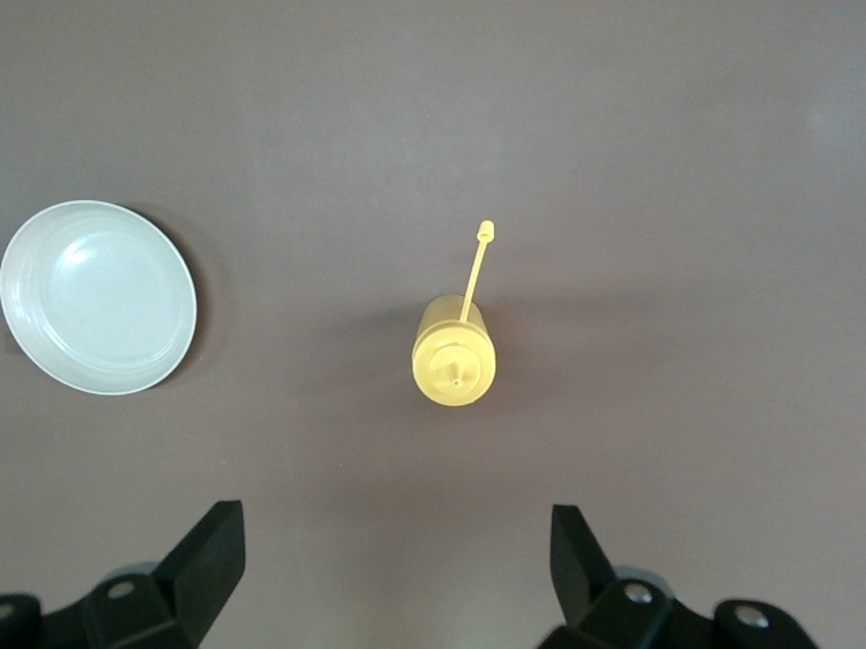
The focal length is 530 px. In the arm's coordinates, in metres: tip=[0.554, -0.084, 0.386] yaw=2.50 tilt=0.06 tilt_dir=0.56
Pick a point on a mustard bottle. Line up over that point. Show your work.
Mustard bottle: pixel (453, 358)
Spot straight below the gripper: (425, 355)
Error right in the picture ≈ 0.021 m
Error up in the picture ≈ -0.002 m
Picture right, in the arm's axes = (cos(yaw), sin(yaw)) = (cos(2.50), sin(2.50)) = (-0.801, 0.598)
Picture up, in the arm's axes = (-sin(yaw), cos(yaw)) = (-0.598, -0.801)
Move = error right × picture right + error up × picture up = 0.021 × (-0.801, 0.598) + (-0.002) × (-0.598, -0.801) = (-0.016, 0.014) m
New position = tip + move = (0.554, -0.084) + (-0.016, 0.014) = (0.538, -0.070) m
Distance to move = √((-0.016)² + 0.014²) = 0.021 m
Lined up to begin with (within 0.02 m)? 0.021 ≥ 0.02, so no
